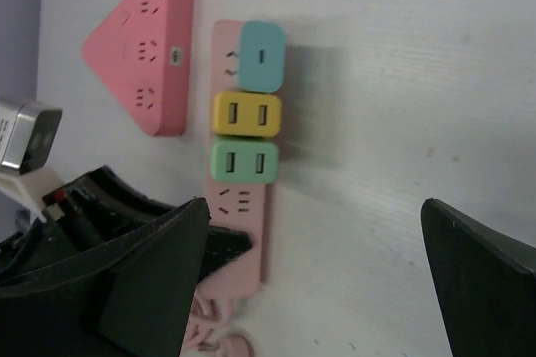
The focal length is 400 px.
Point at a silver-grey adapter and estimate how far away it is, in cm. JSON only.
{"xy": [20, 137], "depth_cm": 22.4}
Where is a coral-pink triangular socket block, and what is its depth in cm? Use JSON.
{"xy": [145, 45], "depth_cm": 34.7}
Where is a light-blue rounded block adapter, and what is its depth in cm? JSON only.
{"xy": [260, 57], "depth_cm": 23.8}
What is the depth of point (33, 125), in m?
0.226
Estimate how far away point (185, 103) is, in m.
0.363
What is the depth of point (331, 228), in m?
0.272
